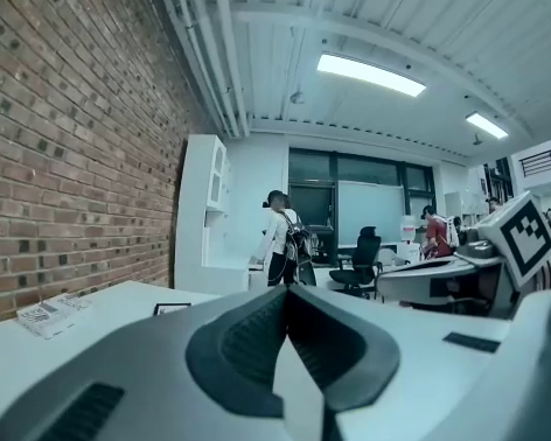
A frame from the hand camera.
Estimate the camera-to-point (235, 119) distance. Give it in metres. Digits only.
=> 2.23
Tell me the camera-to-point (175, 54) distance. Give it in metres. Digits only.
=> 0.95
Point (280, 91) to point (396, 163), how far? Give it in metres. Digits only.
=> 3.19
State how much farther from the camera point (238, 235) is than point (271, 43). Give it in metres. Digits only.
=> 1.34
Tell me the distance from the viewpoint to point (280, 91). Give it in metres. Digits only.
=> 2.11
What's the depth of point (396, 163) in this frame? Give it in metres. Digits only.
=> 3.50
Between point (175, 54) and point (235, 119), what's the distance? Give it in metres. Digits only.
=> 1.31
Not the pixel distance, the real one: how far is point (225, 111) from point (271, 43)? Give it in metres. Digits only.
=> 1.03
